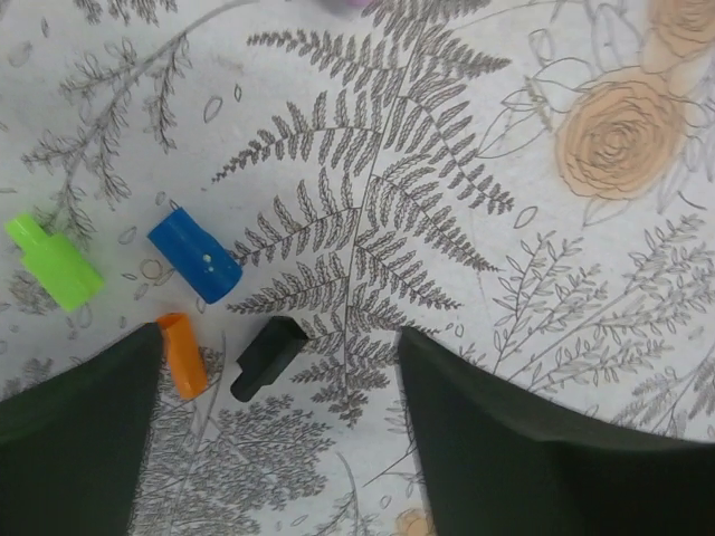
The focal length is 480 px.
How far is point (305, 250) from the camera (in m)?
0.166
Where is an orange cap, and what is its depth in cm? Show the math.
Location: (182, 355)
Opposite edges: (168, 314), (197, 395)
Span in pixels = √((197 - 168)² + (395 - 314)²) = 86 px
Actual span ≈ 3.2 cm
Depth = focal length × actual span / span in pixels = 480 × 3.2 / 86 = 17.9 cm
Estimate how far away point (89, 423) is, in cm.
9.3
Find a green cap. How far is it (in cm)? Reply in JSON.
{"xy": [54, 262], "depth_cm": 15.7}
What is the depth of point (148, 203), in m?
0.160
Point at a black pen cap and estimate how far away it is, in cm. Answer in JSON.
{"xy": [268, 359], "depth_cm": 16.9}
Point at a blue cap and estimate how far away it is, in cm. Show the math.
Location: (196, 254)
Opposite edges: (163, 219), (229, 291)
Span in pixels = √((229 - 163)² + (291 - 219)²) = 98 px
Actual span ≈ 3.1 cm
Depth = focal length × actual span / span in pixels = 480 × 3.1 / 98 = 15.2 cm
